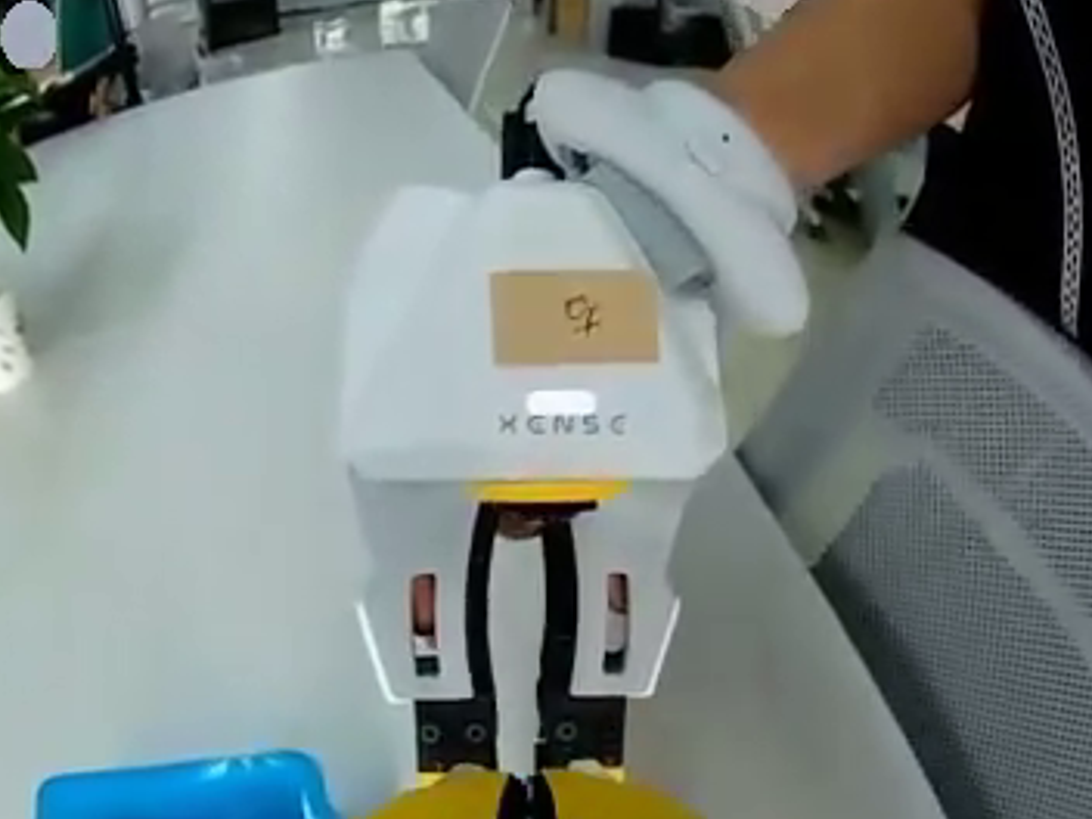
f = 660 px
- true distance the tan sticker at [594, 317] to the bare forearm at [870, 38]: 21.0 centimeters
- the tan sticker at [594, 317] longest visible dimension: 2.5 centimeters
